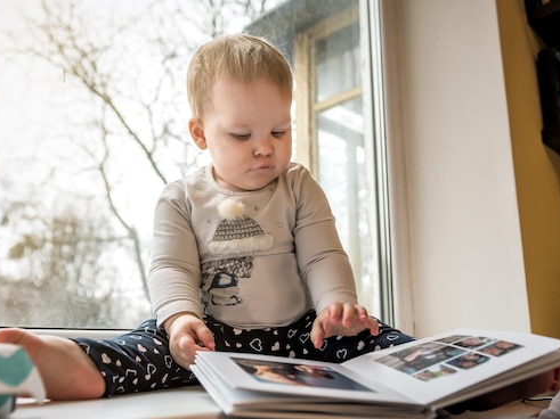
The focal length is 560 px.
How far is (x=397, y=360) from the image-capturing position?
0.67 metres

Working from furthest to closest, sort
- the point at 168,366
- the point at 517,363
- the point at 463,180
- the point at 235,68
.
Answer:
the point at 463,180
the point at 235,68
the point at 168,366
the point at 517,363

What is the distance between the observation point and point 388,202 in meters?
1.44

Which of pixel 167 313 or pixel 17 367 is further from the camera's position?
pixel 167 313

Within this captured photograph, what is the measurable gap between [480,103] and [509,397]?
869mm

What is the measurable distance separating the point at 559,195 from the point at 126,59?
3.67 ft

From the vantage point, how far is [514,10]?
144 cm

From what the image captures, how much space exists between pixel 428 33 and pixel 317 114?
1.24 feet

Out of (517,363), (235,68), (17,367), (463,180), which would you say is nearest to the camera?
(17,367)

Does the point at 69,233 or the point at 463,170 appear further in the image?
the point at 463,170

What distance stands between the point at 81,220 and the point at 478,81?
3.14ft

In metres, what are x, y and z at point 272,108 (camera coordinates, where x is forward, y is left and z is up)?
(0.89, 0.01, 0.16)

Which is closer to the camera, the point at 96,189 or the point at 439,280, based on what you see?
the point at 96,189

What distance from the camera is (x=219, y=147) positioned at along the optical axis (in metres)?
0.92

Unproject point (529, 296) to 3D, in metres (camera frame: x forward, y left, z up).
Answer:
(1.21, -0.54, -0.19)

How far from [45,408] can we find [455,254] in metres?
1.03

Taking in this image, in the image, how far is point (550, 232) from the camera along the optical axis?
1.37 m

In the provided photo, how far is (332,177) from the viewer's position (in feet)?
4.59

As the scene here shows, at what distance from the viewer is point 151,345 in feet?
2.43

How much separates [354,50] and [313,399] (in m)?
1.20

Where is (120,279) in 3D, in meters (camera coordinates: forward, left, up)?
(1.01, 0.29, -0.13)

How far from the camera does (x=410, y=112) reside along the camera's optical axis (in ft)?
4.91

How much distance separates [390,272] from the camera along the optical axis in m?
1.41
